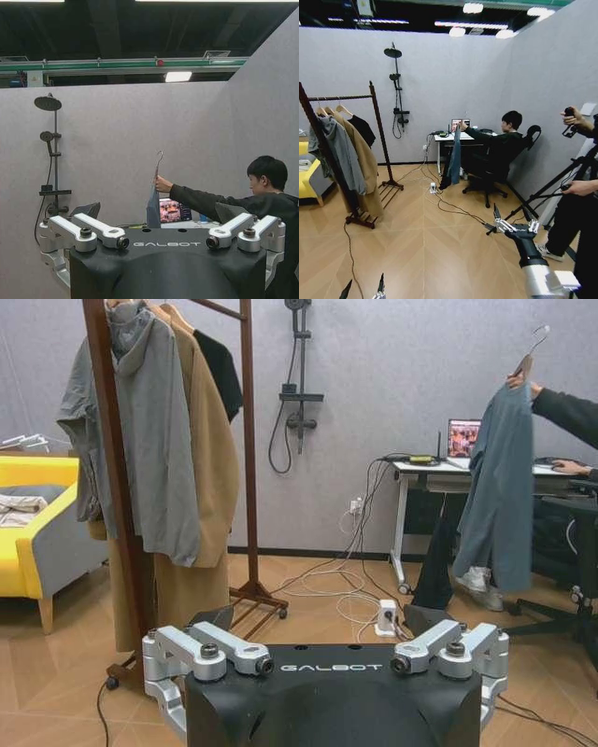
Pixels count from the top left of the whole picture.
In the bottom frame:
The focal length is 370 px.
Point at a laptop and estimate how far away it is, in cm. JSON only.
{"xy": [465, 438], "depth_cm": 217.3}
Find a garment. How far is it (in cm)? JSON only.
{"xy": [497, 488], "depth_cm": 123.1}
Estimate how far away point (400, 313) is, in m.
2.186
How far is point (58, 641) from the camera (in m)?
1.649
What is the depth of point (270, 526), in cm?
263.6
